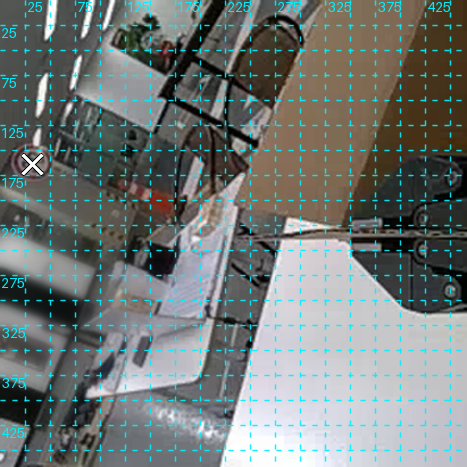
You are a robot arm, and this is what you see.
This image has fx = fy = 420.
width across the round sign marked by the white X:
0.45 m.
